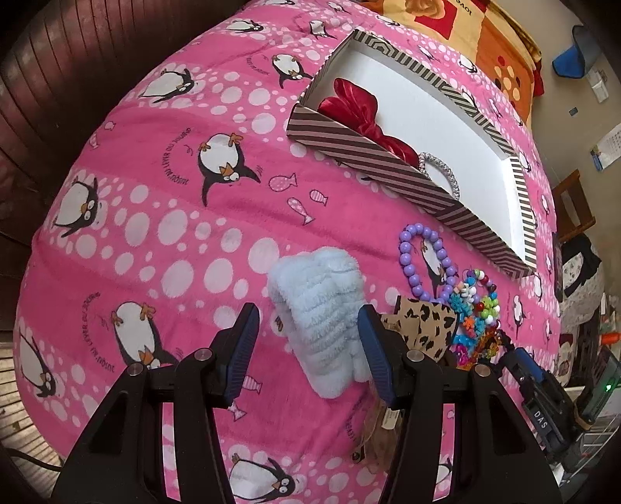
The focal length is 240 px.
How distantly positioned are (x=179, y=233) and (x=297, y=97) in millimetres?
158

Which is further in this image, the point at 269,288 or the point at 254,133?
the point at 254,133

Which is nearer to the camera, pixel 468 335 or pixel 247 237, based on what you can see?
pixel 247 237

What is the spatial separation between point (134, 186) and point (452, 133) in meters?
0.36

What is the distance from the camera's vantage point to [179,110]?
14.9 centimetres

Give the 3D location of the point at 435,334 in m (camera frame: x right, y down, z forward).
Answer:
(0.081, 0.051, 0.129)

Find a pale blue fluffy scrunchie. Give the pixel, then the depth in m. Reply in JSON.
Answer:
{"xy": [310, 287], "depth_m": 0.113}

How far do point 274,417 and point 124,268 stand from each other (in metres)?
0.13

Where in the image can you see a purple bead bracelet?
[422, 255]

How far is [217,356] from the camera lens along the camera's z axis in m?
0.08

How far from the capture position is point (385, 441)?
4.52 inches

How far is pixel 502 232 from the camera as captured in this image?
240 millimetres

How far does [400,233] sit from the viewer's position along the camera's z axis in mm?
183

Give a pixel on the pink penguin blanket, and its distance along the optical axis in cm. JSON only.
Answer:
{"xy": [193, 232], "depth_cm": 13.7}

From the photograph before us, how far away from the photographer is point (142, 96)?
0.14 metres

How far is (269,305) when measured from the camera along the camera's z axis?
0.464 feet

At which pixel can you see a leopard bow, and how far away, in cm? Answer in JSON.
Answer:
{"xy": [427, 325], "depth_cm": 13.3}

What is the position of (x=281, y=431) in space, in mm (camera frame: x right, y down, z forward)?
(-16, 115, 123)

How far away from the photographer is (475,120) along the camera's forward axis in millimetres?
262

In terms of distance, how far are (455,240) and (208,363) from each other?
230 millimetres

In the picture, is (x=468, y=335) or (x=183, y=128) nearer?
(x=183, y=128)
